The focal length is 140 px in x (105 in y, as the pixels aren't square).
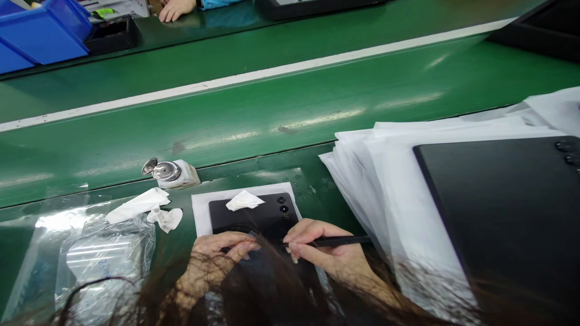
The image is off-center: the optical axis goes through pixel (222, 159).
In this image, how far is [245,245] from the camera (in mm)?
209

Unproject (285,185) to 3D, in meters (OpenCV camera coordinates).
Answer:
(0.125, 0.069, 0.287)

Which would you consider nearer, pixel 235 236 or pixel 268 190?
pixel 235 236

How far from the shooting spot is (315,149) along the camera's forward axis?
306 mm

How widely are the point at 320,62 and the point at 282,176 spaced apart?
463 mm

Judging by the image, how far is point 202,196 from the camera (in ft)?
0.939

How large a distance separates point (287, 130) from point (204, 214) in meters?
0.302

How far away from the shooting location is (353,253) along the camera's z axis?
6.87 inches

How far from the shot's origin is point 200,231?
0.267 m

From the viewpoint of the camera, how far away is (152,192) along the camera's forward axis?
0.990ft

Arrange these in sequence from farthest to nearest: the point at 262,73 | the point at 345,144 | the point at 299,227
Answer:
the point at 262,73, the point at 345,144, the point at 299,227

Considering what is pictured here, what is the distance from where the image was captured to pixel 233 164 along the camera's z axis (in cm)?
31.2

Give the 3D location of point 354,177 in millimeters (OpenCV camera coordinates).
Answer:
(223, 41, 242)

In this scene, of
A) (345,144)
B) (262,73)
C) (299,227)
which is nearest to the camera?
(299,227)

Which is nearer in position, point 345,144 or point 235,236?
point 235,236

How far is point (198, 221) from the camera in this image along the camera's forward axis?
0.894 feet

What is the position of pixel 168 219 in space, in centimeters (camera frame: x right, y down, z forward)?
(-10.3, 15.0, 27.4)

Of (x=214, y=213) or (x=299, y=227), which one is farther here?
(x=214, y=213)

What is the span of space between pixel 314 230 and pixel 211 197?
172 millimetres

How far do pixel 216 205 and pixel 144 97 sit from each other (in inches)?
17.44

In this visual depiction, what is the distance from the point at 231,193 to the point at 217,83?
15.84 inches

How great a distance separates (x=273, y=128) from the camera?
34.7cm

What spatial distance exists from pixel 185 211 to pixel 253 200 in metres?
0.141
